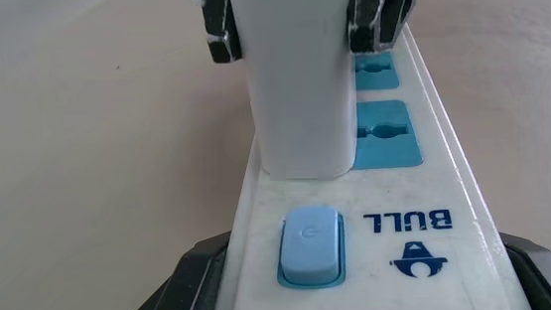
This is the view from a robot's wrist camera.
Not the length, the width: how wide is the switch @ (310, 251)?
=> 1.1 cm
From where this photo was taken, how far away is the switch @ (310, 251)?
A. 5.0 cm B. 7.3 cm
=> B
